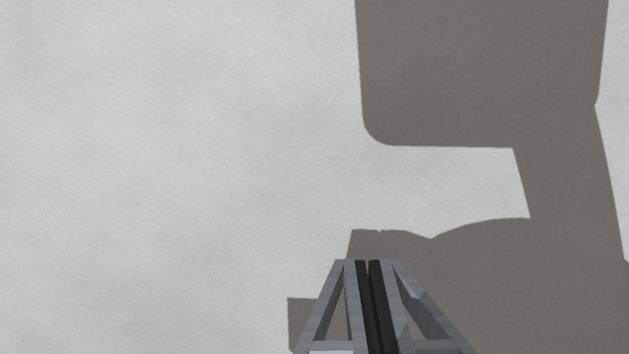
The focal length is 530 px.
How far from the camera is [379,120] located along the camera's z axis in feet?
0.332

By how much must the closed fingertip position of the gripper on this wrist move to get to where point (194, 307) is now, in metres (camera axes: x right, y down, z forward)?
(-0.038, 0.014, 0.030)

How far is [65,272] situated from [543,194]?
108mm

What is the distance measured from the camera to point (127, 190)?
114mm

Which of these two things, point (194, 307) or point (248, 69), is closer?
point (248, 69)

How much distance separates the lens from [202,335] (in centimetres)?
12.9

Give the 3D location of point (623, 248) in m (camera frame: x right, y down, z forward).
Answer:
(0.063, 0.014, 0.108)

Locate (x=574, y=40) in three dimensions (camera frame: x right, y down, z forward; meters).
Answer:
(0.045, -0.024, 0.092)

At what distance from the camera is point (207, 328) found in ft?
0.420

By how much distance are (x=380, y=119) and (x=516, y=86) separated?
25 millimetres

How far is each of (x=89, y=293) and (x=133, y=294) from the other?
11mm

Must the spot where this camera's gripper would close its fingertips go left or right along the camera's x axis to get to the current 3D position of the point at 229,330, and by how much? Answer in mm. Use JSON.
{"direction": "left", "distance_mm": 30}

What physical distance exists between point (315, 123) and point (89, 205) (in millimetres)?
54

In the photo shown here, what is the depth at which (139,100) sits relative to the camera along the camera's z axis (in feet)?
0.343

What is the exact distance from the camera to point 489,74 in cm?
9.6

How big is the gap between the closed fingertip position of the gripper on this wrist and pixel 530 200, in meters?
0.037

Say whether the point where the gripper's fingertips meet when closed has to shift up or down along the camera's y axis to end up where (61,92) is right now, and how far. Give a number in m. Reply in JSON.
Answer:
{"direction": "up", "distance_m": 0.033}

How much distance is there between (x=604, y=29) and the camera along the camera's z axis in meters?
0.090

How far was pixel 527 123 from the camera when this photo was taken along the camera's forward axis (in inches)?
3.88

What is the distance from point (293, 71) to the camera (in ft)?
0.325

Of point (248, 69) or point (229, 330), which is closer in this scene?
point (248, 69)

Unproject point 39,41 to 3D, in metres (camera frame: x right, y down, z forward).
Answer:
(-0.053, -0.026, 0.101)

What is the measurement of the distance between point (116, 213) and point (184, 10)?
4.8 centimetres

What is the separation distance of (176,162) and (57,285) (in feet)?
0.155
